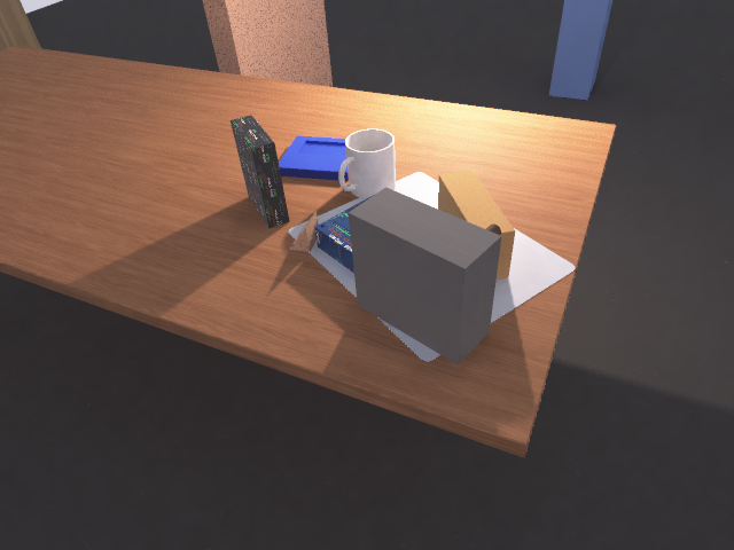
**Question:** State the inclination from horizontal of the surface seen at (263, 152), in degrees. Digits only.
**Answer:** 89

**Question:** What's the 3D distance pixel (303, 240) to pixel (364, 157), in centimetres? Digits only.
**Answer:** 19

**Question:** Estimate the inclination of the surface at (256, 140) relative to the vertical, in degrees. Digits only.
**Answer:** 89

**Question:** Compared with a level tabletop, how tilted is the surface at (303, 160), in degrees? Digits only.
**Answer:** 0

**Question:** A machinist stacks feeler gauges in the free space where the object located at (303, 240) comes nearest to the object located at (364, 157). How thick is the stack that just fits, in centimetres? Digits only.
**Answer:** 10

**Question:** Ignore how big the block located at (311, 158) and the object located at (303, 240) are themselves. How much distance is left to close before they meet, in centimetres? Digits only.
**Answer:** 18

